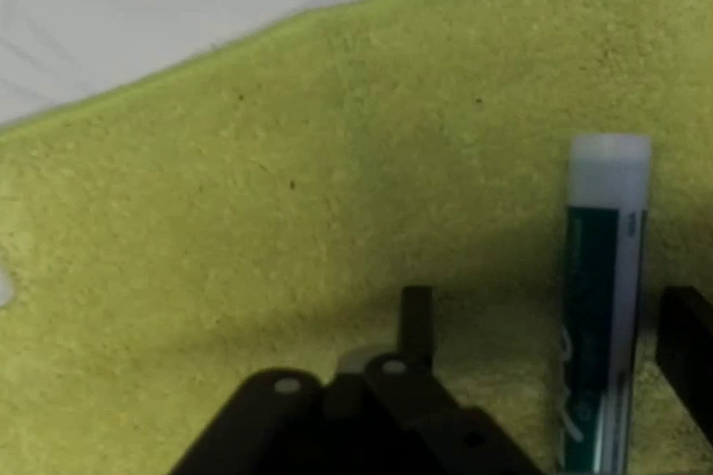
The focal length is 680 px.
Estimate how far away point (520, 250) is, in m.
0.167
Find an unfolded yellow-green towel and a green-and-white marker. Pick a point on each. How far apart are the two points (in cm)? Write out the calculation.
Unfolded yellow-green towel: pixel (199, 219), depth ~ 17.4 cm
Green-and-white marker: pixel (596, 291), depth ~ 16.0 cm
Gap across the image ~ 10.0 cm
Depth gap = 17.4 - 16.0 = 1.4 cm
Distance = sqrt(gap across the image**2 + depth gap**2) = sqrt(10.0**2 + 1.4**2) = 10.1 cm
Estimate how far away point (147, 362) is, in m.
0.179
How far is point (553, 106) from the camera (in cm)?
16.3
